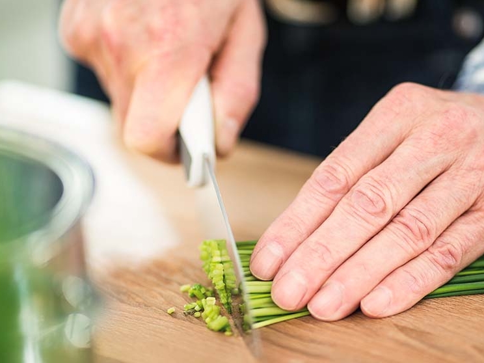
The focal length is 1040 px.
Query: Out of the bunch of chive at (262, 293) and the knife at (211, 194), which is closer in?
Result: bunch of chive
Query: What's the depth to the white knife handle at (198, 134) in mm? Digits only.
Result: 447
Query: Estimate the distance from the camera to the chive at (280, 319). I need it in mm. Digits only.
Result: 387
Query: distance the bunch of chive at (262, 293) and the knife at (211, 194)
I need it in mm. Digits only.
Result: 74
